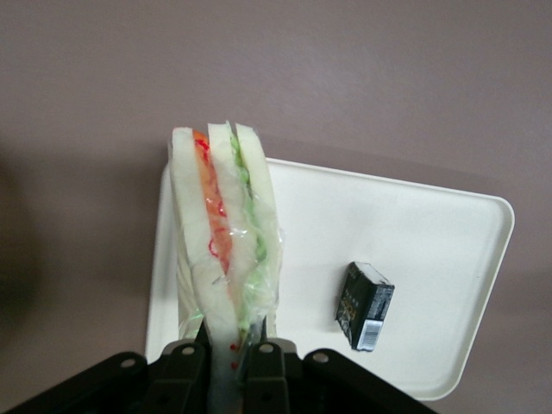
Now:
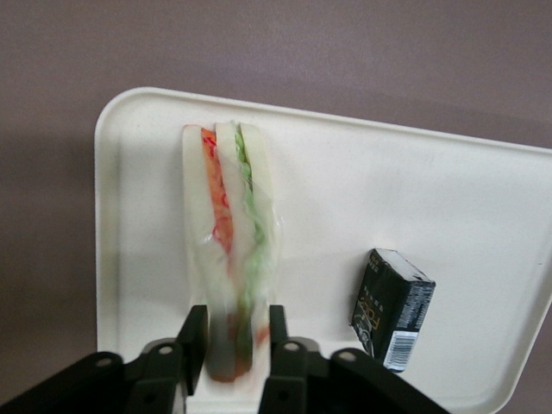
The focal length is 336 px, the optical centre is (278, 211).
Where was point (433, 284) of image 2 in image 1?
[392, 286]
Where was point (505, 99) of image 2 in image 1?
[447, 157]
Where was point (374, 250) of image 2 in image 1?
[353, 263]
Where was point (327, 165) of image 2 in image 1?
[320, 200]
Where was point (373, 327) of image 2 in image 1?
[351, 318]
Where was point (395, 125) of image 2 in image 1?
[369, 174]
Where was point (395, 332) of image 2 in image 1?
[366, 321]
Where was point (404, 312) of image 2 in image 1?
[372, 306]
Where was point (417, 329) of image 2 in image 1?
[382, 319]
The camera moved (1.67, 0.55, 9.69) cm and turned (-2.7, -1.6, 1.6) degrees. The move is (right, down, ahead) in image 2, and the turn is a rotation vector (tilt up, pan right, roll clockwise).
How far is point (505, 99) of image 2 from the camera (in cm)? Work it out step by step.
Match in image 1: (447, 157)
Lens distortion: small
With the camera's turn undone = (447, 157) rotated by (2.7, 1.6, -1.6) degrees = (459, 135)
Shift in x = 459 − 505 = -46 px
Pixels from centre = 459 − 278 = 181 px
Depth = (focal length × move right − pixels from centre × move ahead) ÷ shift = (336 × 1.67 − 181 × 9.69) ÷ (-46) = (561.12 − 1753.89) ÷ (-46) = -1192.77 ÷ (-46) = 25.9 cm
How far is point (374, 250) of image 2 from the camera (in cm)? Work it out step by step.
Match in image 1: (353, 263)
Lens distortion: small
With the camera's turn undone = (353, 263) rotated by (2.7, 1.6, -1.6) degrees = (364, 245)
Shift in x = 364 − 374 = -10 px
Pixels from centre = 364 − 278 = 86 px
Depth = (focal length × move right − pixels from centre × move ahead) ÷ shift = (336 × 1.67 − 86 × 9.69) ÷ (-10) = (561.12 − 833.34) ÷ (-10) = -272.22 ÷ (-10) = 27.2 cm
